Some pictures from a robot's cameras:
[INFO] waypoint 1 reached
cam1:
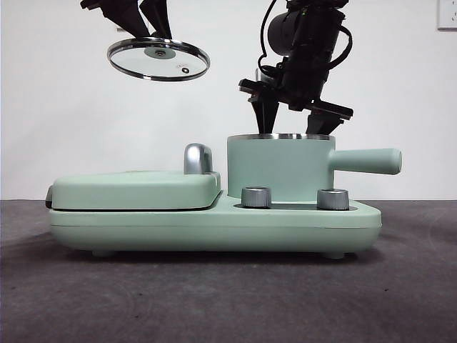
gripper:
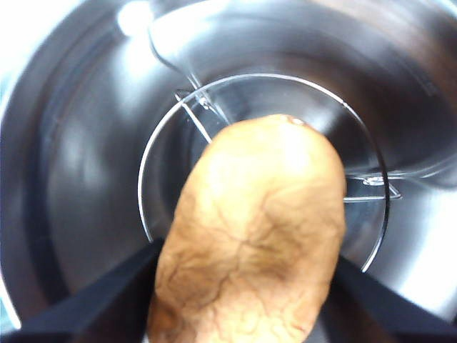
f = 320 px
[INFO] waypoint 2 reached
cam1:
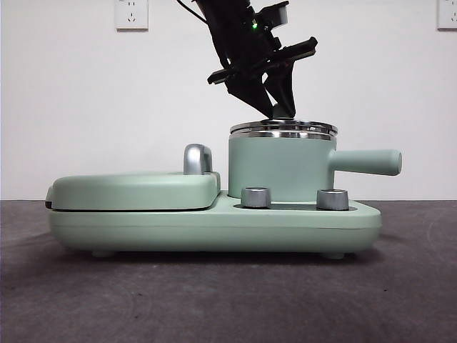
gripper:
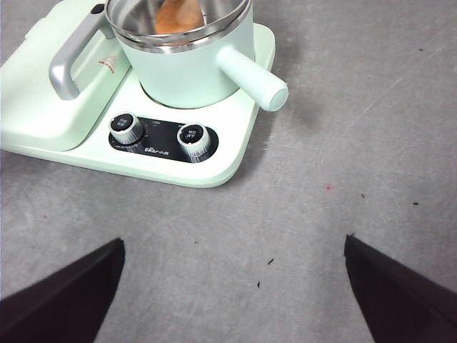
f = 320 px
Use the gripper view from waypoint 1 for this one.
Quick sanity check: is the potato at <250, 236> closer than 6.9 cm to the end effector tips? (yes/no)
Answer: Yes.
